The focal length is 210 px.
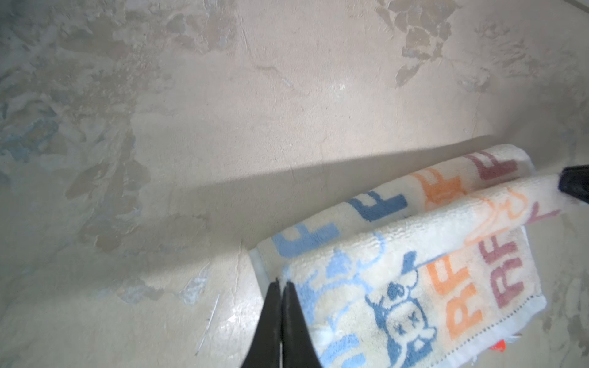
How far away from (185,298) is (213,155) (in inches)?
3.76

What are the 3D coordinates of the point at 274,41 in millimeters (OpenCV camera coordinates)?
(-8, -105, 168)

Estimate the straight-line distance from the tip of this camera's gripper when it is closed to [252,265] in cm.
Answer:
6.2

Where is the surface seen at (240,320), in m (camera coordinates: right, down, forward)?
(-0.032, 0.096, 0.149)

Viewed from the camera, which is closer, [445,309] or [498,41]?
[445,309]

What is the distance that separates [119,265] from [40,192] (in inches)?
2.46

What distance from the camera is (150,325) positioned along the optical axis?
0.448 ft

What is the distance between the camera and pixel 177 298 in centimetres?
14.1

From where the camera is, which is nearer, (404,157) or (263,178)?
(263,178)

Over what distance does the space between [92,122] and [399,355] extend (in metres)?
0.276

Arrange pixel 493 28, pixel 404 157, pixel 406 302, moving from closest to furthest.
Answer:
pixel 406 302
pixel 404 157
pixel 493 28

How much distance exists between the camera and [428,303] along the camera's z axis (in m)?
0.173

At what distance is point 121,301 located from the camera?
13.4 cm

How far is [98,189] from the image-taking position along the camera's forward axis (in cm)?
13.5

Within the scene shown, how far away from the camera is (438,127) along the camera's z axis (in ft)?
0.658

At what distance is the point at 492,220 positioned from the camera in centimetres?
15.1

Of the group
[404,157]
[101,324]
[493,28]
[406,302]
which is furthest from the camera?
[493,28]

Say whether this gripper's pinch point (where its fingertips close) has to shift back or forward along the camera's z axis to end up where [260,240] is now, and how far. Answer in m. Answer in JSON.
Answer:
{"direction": "forward", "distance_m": 0.061}

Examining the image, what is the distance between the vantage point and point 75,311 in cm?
12.8

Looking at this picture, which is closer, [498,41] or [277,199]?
[277,199]

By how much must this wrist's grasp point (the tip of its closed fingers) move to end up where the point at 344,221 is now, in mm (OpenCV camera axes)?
(44, -22, 54)

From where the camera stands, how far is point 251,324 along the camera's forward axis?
0.151 m

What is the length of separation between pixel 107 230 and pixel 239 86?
12.9 cm

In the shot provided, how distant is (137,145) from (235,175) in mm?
68

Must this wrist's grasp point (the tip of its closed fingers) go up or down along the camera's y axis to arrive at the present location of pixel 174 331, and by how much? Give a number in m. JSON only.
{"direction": "down", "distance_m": 0.046}

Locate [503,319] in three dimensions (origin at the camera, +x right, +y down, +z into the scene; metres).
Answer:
(0.200, 0.120, 0.188)

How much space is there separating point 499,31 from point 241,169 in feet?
1.038
